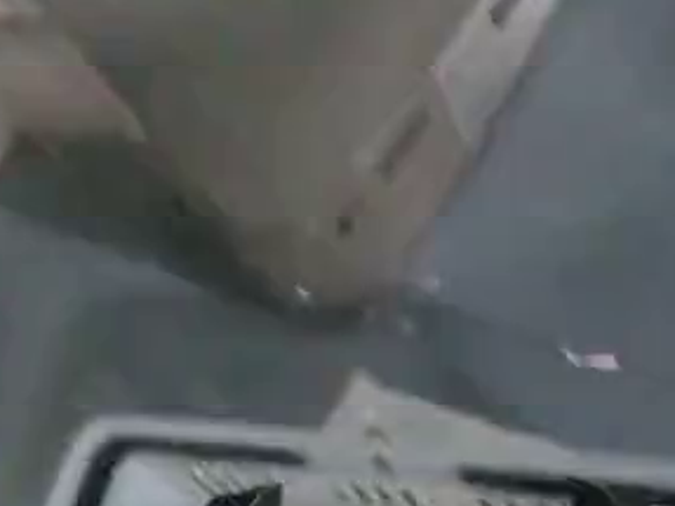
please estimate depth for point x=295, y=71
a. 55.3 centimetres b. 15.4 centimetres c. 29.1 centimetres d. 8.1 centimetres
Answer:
a. 55.3 centimetres
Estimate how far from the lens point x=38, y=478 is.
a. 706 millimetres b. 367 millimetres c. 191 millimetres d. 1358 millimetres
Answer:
a. 706 millimetres
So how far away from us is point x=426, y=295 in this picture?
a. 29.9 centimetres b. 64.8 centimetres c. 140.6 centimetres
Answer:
b. 64.8 centimetres
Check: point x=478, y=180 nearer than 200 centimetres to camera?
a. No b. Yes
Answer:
b. Yes
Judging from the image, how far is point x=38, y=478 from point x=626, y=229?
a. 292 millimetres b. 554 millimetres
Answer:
b. 554 millimetres
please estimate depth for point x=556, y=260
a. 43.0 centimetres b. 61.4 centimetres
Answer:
b. 61.4 centimetres
